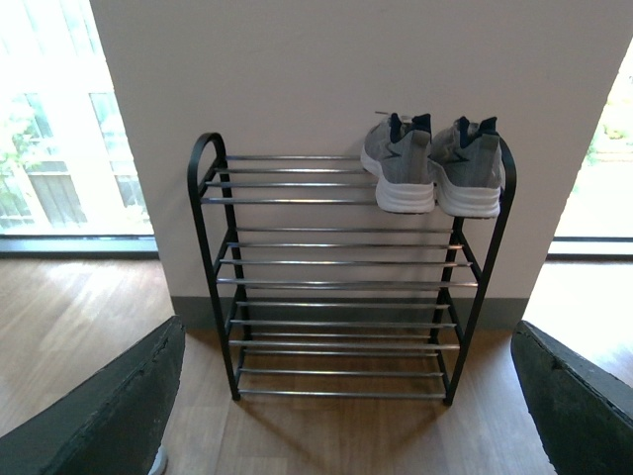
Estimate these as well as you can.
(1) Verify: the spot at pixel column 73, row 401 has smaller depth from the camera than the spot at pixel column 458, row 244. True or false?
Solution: true
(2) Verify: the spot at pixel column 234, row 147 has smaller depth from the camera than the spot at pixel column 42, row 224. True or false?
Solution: true
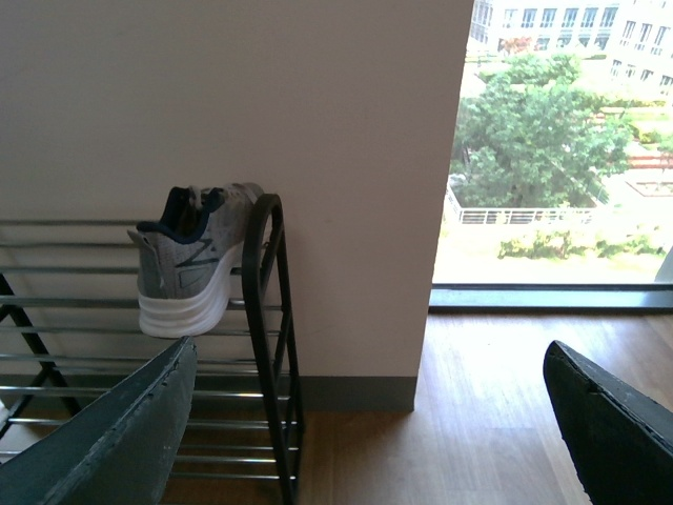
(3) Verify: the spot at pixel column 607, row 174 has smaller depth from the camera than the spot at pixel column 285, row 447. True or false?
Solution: false
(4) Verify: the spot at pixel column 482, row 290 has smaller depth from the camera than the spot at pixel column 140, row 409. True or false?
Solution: false
